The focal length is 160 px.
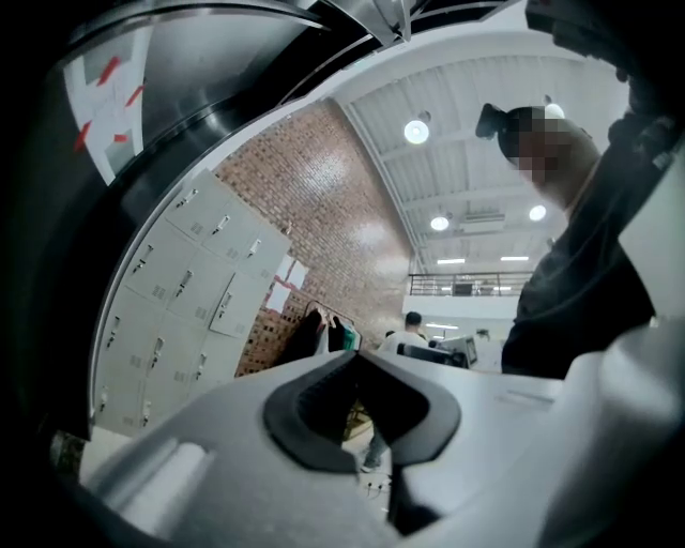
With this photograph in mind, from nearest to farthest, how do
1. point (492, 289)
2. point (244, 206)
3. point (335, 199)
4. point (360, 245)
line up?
1. point (244, 206)
2. point (335, 199)
3. point (360, 245)
4. point (492, 289)

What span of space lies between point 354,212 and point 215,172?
7.537ft

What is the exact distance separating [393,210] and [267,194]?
13.446 ft

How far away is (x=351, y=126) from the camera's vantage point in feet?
9.728

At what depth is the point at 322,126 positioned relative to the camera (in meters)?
2.210

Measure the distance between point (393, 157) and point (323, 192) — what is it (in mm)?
3021

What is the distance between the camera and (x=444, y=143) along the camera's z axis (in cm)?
308.5

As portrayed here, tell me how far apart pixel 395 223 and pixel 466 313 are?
3.455 metres

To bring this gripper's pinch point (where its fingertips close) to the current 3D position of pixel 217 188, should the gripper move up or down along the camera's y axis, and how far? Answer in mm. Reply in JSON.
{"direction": "up", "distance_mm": 620}

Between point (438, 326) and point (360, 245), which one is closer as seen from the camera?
point (360, 245)

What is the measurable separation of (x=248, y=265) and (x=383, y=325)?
353.6 centimetres

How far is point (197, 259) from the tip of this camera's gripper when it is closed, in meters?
1.131

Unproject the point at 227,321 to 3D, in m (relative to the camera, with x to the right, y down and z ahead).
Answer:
(-0.775, 0.326, 0.907)

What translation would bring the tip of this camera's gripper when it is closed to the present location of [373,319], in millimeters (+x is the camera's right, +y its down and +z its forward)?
(609, 965, 3273)

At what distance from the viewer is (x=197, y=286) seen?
2.546 feet

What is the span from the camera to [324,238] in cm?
227.2

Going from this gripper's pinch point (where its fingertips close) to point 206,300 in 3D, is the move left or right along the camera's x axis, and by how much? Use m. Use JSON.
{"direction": "left", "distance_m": 0.865}

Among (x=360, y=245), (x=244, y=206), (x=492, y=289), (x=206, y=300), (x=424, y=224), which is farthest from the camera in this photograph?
(x=424, y=224)

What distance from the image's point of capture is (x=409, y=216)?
5567 millimetres

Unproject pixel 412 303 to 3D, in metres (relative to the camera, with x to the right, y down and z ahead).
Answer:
(2.212, 1.006, 4.962)

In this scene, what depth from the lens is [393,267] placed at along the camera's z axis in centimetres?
445.0

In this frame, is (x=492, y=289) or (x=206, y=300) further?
(x=492, y=289)

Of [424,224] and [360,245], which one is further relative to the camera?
[424,224]

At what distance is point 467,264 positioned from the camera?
6109 millimetres

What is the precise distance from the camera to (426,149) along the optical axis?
3.388 m

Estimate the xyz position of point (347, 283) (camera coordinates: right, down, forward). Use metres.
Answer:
(0.047, 0.177, 2.690)

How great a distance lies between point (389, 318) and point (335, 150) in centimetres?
404.4
